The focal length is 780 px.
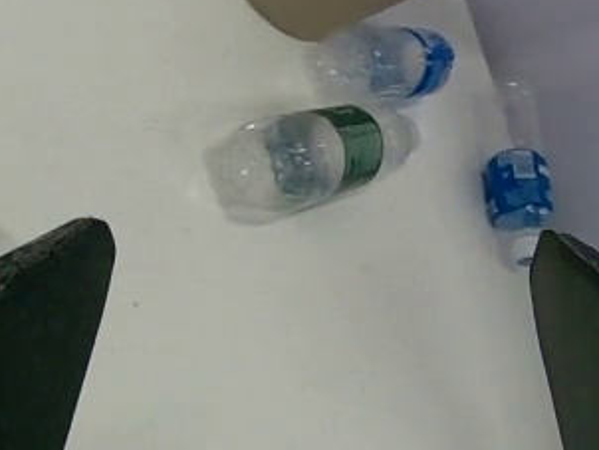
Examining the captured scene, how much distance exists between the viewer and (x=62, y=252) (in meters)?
0.13

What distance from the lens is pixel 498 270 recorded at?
78.3 cm

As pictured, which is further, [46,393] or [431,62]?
[431,62]

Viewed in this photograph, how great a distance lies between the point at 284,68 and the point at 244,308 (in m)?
0.21

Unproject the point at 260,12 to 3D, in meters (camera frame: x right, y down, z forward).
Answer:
(-0.030, -0.166, 0.602)

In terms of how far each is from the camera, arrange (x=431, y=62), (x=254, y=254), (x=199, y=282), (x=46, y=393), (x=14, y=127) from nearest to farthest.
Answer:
1. (x=46, y=393)
2. (x=14, y=127)
3. (x=199, y=282)
4. (x=254, y=254)
5. (x=431, y=62)

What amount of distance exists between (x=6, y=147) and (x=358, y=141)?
0.754 feet

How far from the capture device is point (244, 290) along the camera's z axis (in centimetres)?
50.0

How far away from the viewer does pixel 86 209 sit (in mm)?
427

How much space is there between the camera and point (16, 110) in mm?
412

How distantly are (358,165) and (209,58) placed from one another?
0.13m

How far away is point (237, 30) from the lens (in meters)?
0.57

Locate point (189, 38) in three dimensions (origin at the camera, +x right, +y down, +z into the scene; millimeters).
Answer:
(-75, -128, 532)

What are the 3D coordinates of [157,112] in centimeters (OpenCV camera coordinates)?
(-8.8, -7.1, 48.8)

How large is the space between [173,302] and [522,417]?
0.41 m

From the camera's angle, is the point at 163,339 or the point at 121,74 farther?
the point at 121,74

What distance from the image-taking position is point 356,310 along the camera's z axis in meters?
0.58

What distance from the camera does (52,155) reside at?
16.56 inches

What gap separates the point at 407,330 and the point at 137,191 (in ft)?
0.87

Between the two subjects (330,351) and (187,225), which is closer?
(187,225)

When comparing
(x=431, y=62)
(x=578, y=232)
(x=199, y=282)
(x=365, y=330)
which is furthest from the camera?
(x=578, y=232)

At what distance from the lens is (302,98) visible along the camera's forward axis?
2.004 feet

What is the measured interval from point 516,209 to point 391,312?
0.23 metres
